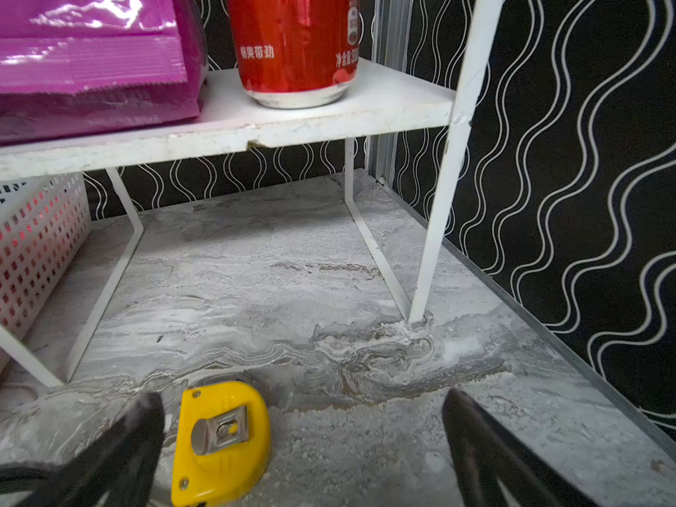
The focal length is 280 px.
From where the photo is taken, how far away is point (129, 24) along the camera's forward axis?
9.5cm

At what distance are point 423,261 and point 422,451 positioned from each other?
0.359ft

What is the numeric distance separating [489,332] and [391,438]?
118 mm

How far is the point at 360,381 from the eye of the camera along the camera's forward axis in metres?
0.210

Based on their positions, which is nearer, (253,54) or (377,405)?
(253,54)

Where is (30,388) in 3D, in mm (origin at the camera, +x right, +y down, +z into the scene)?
(-233, 96, 191)

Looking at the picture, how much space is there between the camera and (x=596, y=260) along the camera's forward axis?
251mm

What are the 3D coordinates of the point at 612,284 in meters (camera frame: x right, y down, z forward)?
(0.209, 0.022, 0.246)

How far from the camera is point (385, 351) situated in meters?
0.229

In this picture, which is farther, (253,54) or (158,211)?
(158,211)

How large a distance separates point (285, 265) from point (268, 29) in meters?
0.210

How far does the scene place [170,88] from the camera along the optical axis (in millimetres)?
112

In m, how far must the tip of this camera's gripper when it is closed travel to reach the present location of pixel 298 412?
0.111

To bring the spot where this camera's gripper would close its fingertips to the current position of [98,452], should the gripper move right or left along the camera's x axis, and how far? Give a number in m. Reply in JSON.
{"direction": "left", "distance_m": 0.046}

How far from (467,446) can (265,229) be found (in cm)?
30.1

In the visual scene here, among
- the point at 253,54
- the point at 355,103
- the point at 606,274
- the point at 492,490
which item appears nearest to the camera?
the point at 492,490

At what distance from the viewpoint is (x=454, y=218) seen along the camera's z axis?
0.395 metres

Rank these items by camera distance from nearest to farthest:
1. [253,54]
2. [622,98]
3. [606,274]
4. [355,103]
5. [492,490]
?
1. [492,490]
2. [253,54]
3. [355,103]
4. [622,98]
5. [606,274]

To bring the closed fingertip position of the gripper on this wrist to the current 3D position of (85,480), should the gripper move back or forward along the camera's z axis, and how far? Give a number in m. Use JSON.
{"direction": "back", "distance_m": 0.037}

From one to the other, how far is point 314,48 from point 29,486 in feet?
0.917

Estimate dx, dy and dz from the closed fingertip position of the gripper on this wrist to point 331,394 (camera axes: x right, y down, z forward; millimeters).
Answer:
(7, 44, 107)

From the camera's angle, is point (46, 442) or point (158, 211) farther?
point (158, 211)

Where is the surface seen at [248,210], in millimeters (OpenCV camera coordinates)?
(-127, -56, 383)

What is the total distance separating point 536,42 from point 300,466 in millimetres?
347

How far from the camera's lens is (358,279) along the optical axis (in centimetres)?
28.8

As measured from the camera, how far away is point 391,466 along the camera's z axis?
173 millimetres

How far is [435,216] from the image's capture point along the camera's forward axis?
0.603 ft
